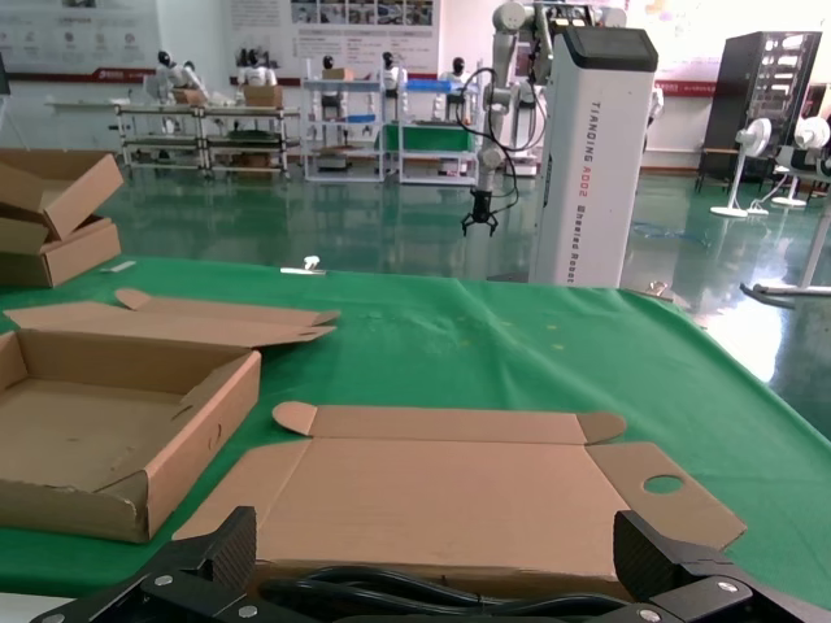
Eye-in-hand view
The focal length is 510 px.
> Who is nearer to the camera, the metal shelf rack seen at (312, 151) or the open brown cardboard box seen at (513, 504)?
open brown cardboard box
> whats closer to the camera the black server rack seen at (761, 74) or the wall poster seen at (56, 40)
black server rack
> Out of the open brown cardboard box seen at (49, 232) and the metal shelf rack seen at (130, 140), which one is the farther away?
metal shelf rack
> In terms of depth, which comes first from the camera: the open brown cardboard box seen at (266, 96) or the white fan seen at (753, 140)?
white fan
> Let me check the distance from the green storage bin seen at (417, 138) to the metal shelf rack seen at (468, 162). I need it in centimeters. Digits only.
63.9
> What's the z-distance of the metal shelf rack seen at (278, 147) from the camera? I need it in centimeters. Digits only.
531.4
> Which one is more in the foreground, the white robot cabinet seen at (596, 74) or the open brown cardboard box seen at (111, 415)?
open brown cardboard box
